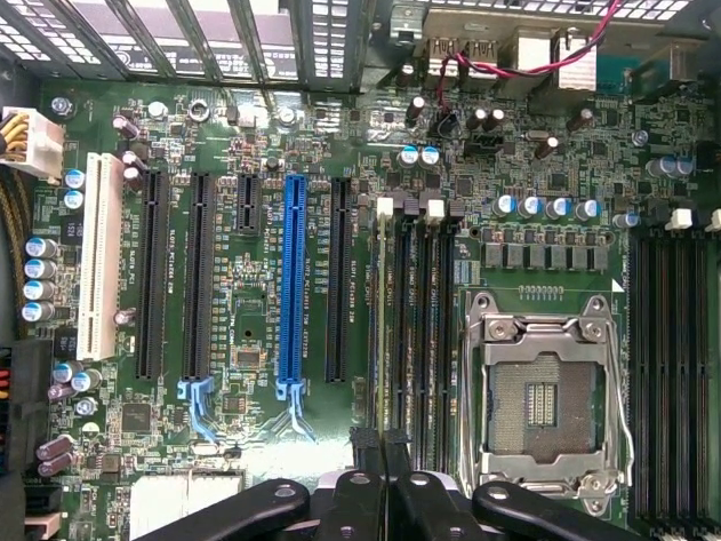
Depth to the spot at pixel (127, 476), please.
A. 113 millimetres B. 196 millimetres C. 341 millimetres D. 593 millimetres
B. 196 millimetres
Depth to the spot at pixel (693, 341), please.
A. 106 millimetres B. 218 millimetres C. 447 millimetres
B. 218 millimetres
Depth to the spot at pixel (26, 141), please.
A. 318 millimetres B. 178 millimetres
B. 178 millimetres
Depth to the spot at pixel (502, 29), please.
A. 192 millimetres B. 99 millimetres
A. 192 millimetres
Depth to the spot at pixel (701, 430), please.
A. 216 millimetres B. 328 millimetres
A. 216 millimetres
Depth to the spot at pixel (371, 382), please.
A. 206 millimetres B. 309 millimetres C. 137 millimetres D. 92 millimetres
A. 206 millimetres
